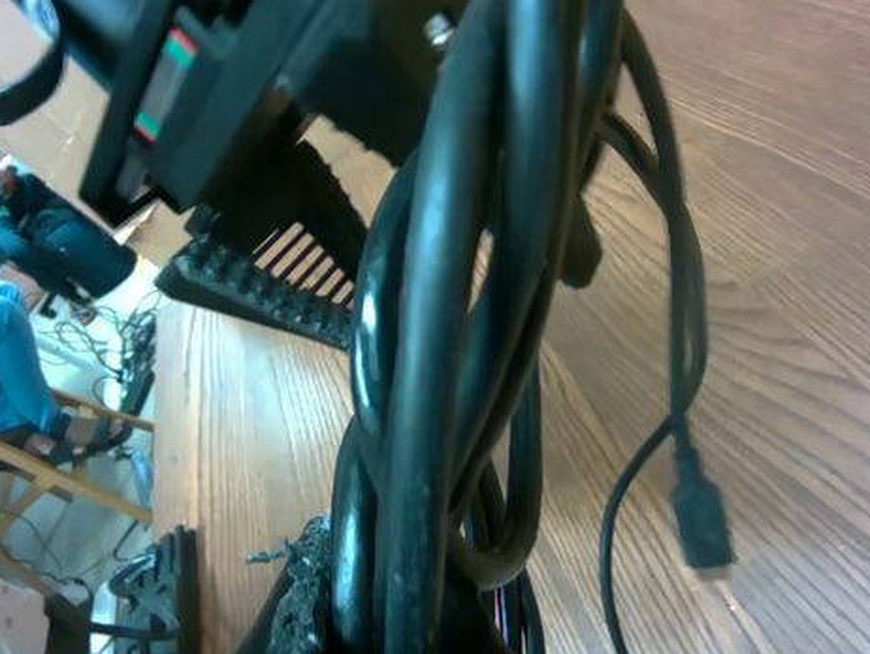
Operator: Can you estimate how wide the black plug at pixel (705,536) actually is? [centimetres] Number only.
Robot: 2.5
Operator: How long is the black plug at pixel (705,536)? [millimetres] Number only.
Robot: 70
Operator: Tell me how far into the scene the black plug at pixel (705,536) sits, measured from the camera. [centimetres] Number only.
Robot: 33.3
